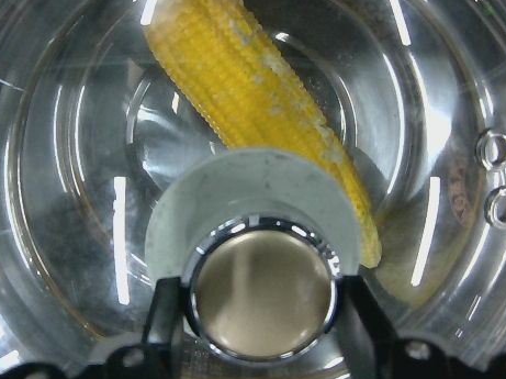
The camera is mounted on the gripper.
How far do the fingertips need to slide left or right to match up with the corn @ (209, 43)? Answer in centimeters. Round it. left 2 centimeters
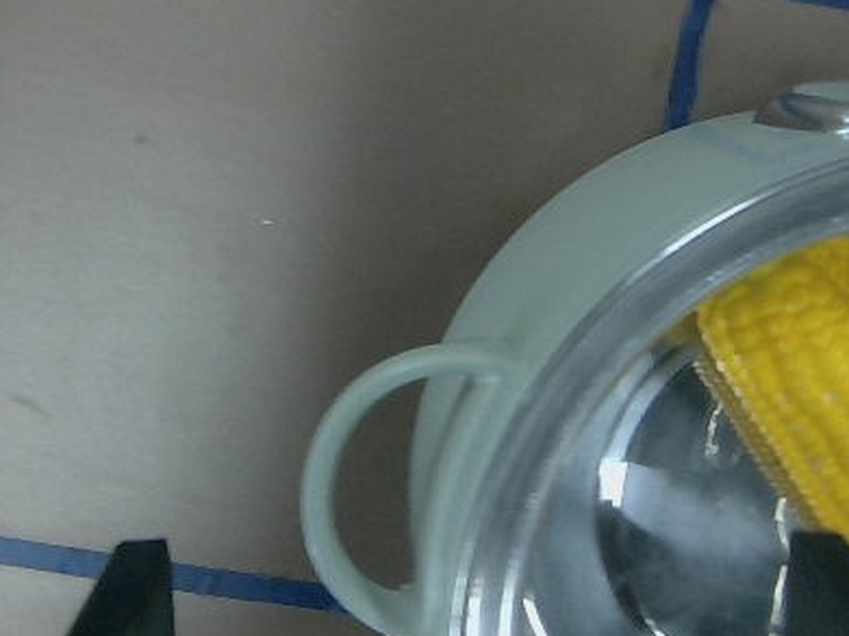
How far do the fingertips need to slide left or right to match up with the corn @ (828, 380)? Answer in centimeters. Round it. right 11 centimeters
